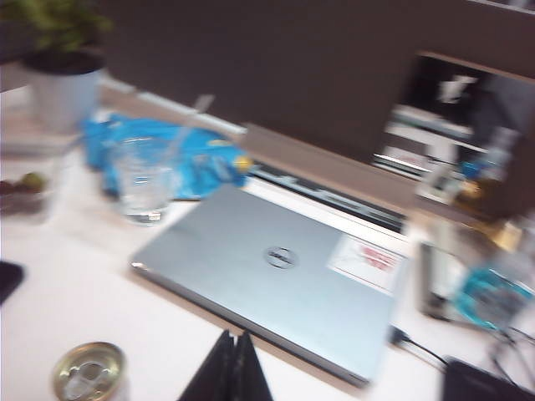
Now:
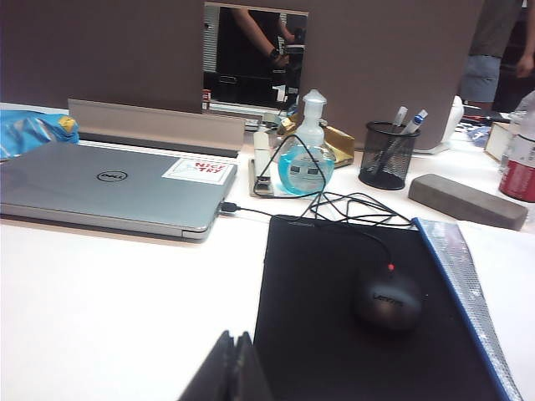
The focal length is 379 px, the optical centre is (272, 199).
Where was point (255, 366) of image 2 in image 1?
on the gripper
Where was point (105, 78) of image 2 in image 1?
[281, 106]
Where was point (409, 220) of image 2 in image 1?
out of view
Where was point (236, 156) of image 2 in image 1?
[402, 228]
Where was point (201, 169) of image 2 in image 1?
[371, 260]
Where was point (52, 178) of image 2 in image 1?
[225, 249]
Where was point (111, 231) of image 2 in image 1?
[275, 344]
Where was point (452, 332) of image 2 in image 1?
out of view
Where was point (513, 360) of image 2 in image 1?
out of view
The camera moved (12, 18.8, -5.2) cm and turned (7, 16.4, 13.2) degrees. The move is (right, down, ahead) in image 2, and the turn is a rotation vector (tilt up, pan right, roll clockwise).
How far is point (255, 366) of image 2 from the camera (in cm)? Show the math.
In image 1: it moves with the camera, so can't triangulate
Depth by eye ≈ 8.3 cm
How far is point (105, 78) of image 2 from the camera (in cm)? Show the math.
In image 1: (281, 106)
Lens distortion: small
Without the rotation = (281, 106) rotated by (-7, -16.4, -13.2) degrees = (155, 164)
Disparity in y = 164 - 78 = 86 px
Pixels from centre = 164 - 199 = -35 px
Depth = (focal length * move down - pixels from centre * move ahead) / disparity = (379 * 18.8 - (-35) * (-5.2)) / 86 = (7125.2 - 182) / 86 = 6943.2 / 86 = 80.7 cm
